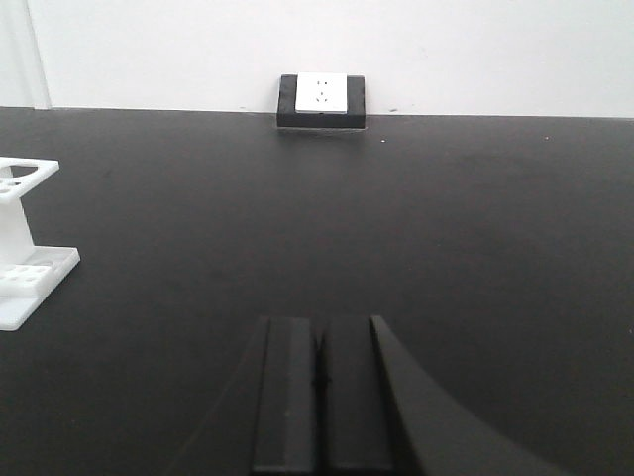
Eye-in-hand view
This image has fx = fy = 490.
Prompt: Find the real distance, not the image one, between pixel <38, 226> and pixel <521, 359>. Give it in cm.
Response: 46.8

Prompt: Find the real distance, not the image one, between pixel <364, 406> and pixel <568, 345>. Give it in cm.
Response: 32.2

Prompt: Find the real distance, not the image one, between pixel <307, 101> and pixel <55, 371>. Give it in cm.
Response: 59.8

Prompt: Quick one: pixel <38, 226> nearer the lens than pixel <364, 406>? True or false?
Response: false

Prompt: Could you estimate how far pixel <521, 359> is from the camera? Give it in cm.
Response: 34.0

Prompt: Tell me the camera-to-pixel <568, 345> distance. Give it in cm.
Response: 35.4

